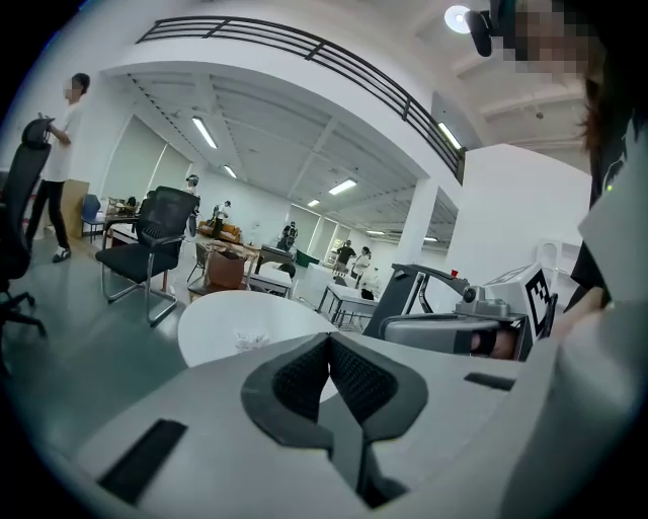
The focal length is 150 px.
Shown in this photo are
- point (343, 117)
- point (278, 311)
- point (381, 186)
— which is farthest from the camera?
point (381, 186)

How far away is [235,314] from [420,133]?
311.4 cm

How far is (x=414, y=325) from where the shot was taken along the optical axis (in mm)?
108

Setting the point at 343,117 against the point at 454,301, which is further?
the point at 343,117

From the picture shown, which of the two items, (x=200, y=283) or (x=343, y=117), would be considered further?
(x=343, y=117)

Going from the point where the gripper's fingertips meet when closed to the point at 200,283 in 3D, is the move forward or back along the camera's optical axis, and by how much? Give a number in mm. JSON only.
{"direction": "forward", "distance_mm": 779}

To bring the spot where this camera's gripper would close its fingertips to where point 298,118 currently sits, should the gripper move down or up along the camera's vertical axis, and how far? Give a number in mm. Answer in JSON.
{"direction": "up", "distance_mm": 2143}

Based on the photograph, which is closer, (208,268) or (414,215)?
(208,268)

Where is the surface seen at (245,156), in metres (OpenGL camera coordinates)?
(-2.319, 2.935, -3.677)

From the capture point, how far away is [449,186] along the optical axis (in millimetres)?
1974

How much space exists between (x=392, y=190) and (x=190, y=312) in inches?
146.41

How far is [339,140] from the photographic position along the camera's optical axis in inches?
83.00

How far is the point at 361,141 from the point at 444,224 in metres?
3.198

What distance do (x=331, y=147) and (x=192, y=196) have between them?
92.04 inches

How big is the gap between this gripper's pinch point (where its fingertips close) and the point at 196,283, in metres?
1.182

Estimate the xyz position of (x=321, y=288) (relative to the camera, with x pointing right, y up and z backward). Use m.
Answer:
(-0.122, -0.907, -4.468)

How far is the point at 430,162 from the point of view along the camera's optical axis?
1.745m

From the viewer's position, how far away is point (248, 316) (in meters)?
0.444

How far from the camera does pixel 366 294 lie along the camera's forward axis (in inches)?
79.83

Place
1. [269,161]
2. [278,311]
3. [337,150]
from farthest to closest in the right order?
[269,161] > [337,150] > [278,311]

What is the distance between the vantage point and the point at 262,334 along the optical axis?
266 millimetres

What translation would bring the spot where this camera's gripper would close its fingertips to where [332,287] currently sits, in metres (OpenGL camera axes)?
(0.084, -0.335, -1.872)

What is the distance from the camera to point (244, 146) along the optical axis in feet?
10.178

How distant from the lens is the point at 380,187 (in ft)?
10.395

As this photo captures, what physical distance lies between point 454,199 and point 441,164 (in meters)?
0.632

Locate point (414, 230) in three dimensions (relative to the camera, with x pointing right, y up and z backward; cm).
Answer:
(119.3, 36.4, -187.3)

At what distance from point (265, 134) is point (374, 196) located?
2.902 metres
